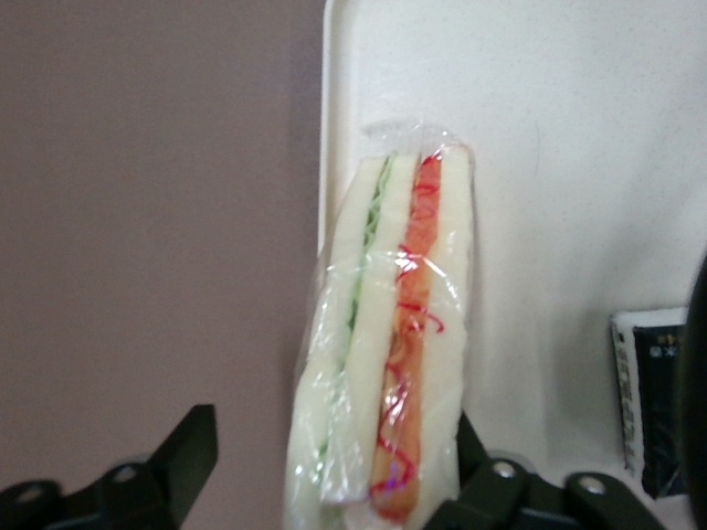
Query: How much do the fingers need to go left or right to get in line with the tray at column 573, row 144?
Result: 9.9 cm right
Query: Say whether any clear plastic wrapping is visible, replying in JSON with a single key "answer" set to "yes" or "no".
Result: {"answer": "yes"}
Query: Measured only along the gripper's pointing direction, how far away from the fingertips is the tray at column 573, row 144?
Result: 3.5 cm
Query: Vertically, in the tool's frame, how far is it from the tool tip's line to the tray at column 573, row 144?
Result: 10.0 cm up
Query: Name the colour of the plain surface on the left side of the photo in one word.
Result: Brown
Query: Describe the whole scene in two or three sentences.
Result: A long toy-like sandwich or hot dog in clear plastic wrap lies along the edge of a white tray, with red squiggles on its orange-red filling and a strip of green beside it. A small black and white packet sits on the tray at the right, and the black jaws of a gripper show at the bottom. The surface to the left of the tray is a plain greyish brown.
